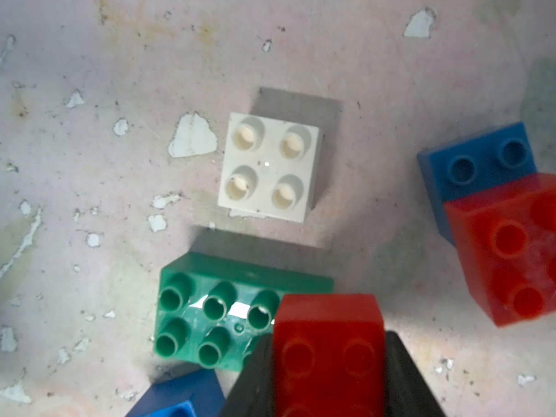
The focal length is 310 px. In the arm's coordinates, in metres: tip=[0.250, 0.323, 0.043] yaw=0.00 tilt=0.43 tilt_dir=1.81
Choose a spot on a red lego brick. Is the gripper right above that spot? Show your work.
Red lego brick: at (329, 341)
Going straight down, the gripper lands at: (321, 342)
Error right in the image ≈ 0.003 m
Error up in the image ≈ 0.006 m
Image right, in the arm's axes = (cos(yaw), sin(yaw)) = (cos(0.00), sin(0.00)) = (1.000, 0.000)
Image up, in the arm's axes = (-sin(yaw), cos(yaw)) = (0.000, 1.000)
Move = error right × image right + error up × image up = 0.003 × (1.000, 0.000) + 0.006 × (0.000, 1.000) = (0.003, 0.006) m
Goal = tip + move = (0.250, 0.323) + (0.003, 0.006) = (0.253, 0.329) m
Length of the move = √(0.003² + 0.006²) = 0.007 m
Lined up (within 0.02 m)? 0.007 < 0.02, so yes
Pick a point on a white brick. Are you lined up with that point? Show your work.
White brick: at (269, 168)
Going straight down, the gripper lands at: (321, 342)
Error right in the image ≈ -0.020 m
Error up in the image ≈ 0.049 m
Image right, in the arm's axes = (cos(yaw), sin(yaw)) = (cos(0.00), sin(0.00)) = (1.000, 0.000)
Image up, in the arm's axes = (-sin(yaw), cos(yaw)) = (0.000, 1.000)
Move = error right × image right + error up × image up = -0.020 × (1.000, 0.000) + 0.049 × (0.000, 1.000) = (-0.020, 0.049) m
Goal = tip + move = (0.250, 0.323) + (-0.020, 0.049) = (0.230, 0.372) m
Length of the move = √((-0.020)² + 0.049²) = 0.053 m
Lined up (within 0.02 m)? 0.053 ≥ 0.02, so no
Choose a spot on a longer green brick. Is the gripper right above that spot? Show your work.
Longer green brick: at (207, 313)
Going straight down, the gripper lands at: (321, 342)
Error right in the image ≈ -0.043 m
Error up in the image ≈ 0.000 m
Image right, in the arm's axes = (cos(yaw), sin(yaw)) = (cos(0.00), sin(0.00)) = (1.000, 0.000)
Image up, in the arm's axes = (-sin(yaw), cos(yaw)) = (0.000, 1.000)
Move = error right × image right + error up × image up = -0.043 × (1.000, 0.000) + 0.000 × (0.000, 1.000) = (-0.043, 0.000) m
Goal = tip + move = (0.250, 0.323) + (-0.043, 0.000) = (0.207, 0.323) m
Length of the move = √((-0.043)² + 0.000²) = 0.043 m
Lined up (within 0.02 m)? 0.043 ≥ 0.02, so no
